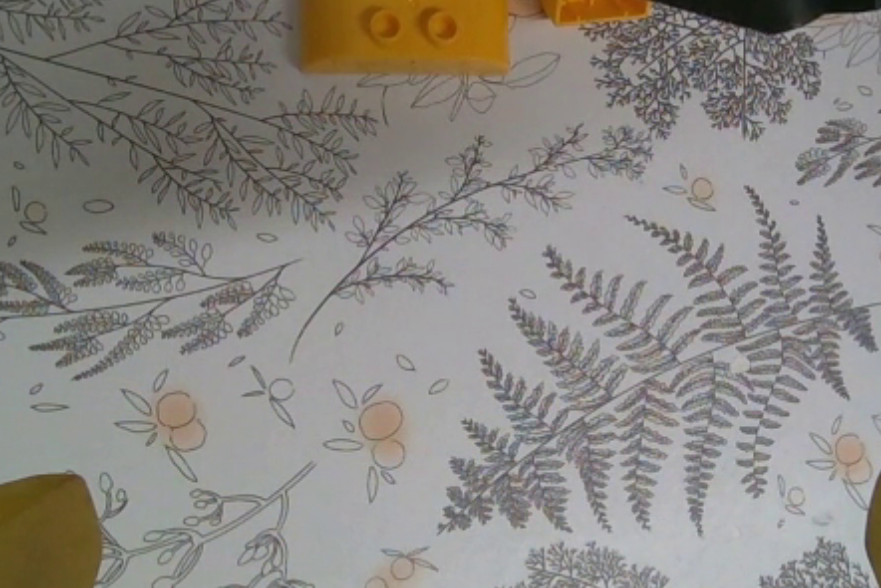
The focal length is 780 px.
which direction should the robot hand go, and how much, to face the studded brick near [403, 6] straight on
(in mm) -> 20 to the left / 30 up
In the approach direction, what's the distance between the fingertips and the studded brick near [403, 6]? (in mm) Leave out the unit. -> 154
